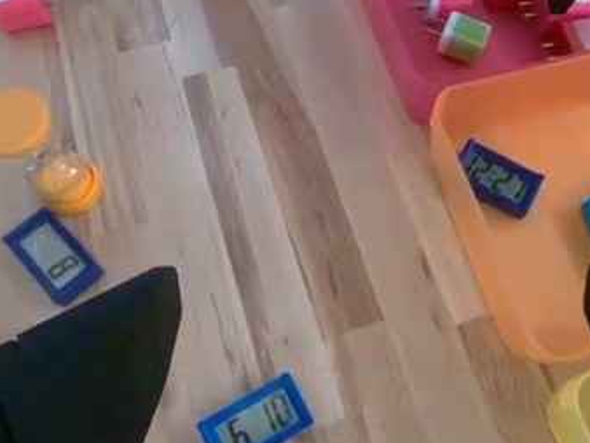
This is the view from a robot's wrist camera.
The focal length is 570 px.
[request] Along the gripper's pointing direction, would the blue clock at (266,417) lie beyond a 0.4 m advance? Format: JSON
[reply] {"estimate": false}
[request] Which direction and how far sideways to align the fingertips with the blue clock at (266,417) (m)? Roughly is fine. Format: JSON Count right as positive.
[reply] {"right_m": -0.06}
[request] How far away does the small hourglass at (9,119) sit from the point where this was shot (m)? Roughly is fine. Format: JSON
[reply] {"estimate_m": 0.32}
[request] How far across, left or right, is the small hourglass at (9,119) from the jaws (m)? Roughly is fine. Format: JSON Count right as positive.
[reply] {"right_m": -0.20}
